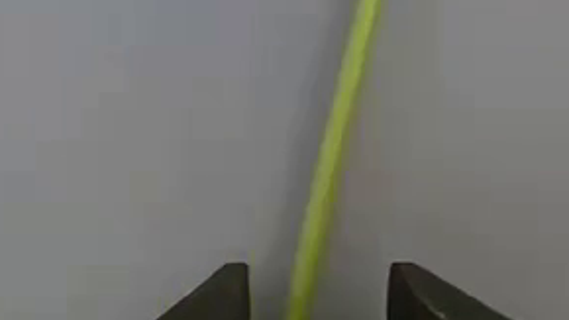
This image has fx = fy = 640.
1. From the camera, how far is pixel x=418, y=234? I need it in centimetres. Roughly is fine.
About 12 cm.
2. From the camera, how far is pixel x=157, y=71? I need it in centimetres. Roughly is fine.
About 13 cm.
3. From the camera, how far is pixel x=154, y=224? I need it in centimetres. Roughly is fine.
About 12 cm.
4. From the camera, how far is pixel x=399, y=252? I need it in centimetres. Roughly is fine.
About 12 cm.
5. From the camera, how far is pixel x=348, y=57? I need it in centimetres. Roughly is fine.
About 13 cm.
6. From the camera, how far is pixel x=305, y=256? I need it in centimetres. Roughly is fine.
About 12 cm.
